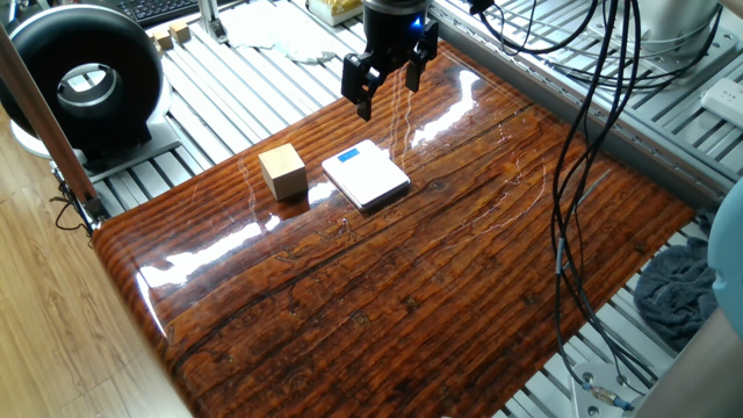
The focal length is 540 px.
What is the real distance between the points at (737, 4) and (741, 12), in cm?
0.7
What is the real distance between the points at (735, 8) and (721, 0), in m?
0.012
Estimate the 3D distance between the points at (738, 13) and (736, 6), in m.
0.007
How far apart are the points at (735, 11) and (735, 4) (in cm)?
0.9
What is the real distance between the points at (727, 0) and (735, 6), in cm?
0.7
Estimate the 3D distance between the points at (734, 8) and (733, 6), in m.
0.002
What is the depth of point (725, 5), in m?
0.369
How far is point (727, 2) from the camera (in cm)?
36.3
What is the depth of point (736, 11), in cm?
36.2
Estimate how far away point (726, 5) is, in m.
0.367
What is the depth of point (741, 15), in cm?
36.1
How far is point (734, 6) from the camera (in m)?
0.359
